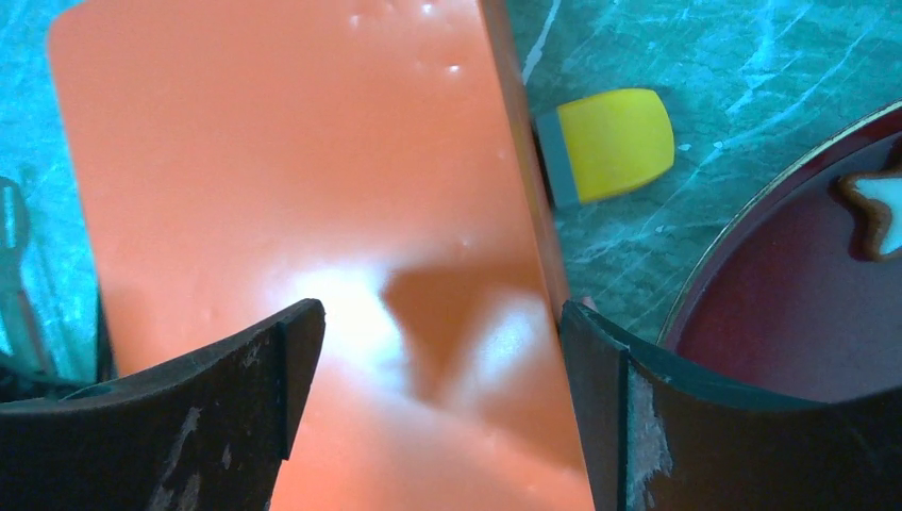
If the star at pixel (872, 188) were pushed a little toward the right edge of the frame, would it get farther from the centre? Yes
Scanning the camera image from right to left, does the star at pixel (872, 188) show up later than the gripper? No
